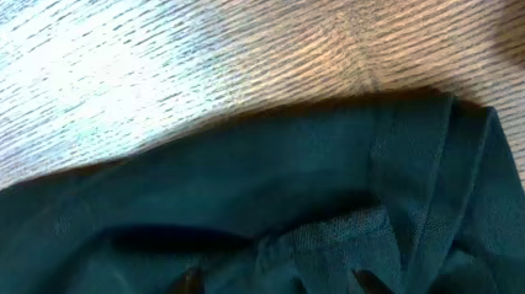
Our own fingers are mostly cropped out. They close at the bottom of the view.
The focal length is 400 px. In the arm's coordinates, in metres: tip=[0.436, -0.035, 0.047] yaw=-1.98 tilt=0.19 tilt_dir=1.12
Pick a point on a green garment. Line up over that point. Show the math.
Green garment: pixel (287, 198)
Going straight down, the gripper lands at: (315, 178)
Offset right in the image ≈ -0.010 m
Offset up in the image ≈ -0.011 m
Image right, in the arm's axes = (cos(yaw), sin(yaw)) = (cos(-1.98), sin(-1.98)) = (-0.398, -0.917)
Image up, in the arm's axes = (-sin(yaw), cos(yaw)) = (0.917, -0.398)
Move = offset right × image right + offset up × image up = -0.010 × (-0.398, -0.917) + (-0.011) × (0.917, -0.398) = (-0.006, 0.014) m
New position = tip + move = (0.436, -0.035) + (-0.006, 0.014) = (0.430, -0.021) m
Length of the move = √((-0.006)² + 0.014²) = 0.015 m
Lined up before moving (within 0.02 m)? 0.015 < 0.02, so yes
